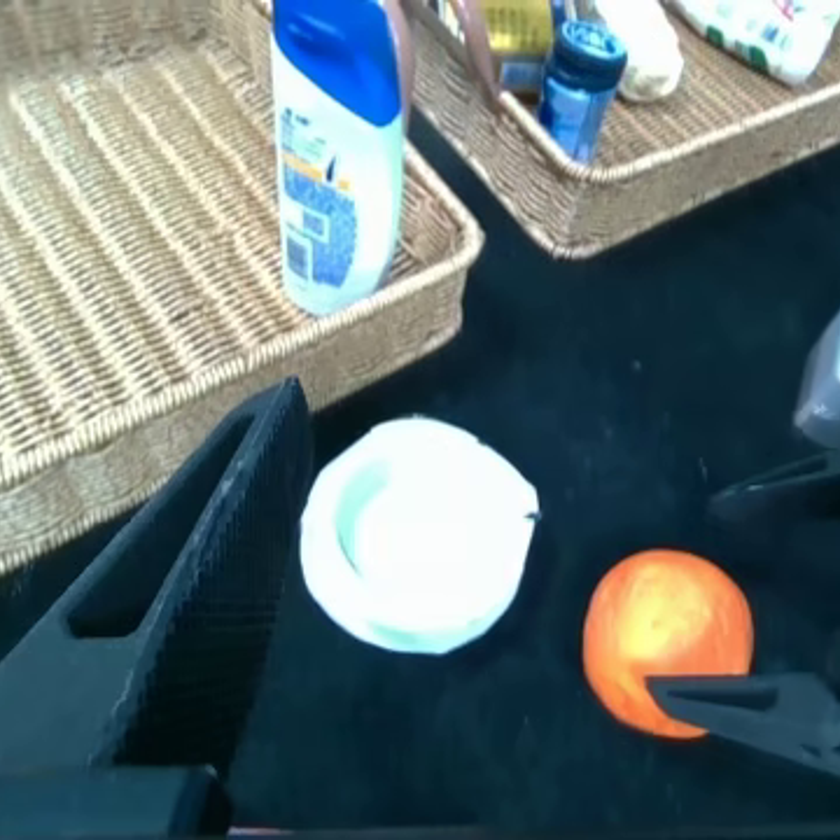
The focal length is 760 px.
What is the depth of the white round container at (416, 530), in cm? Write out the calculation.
Physical size ≈ 10.4 cm
Edges: (378, 647), (452, 425)
Size in the image = √((452 − 378)² + (647 − 425)²) = 234 px
Distance = focal length × physical size / size in the image = 760 × 10.4 / 234 = 33.8 cm
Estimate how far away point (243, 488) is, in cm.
9.3
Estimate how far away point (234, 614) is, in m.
0.09
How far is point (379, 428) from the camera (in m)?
0.35
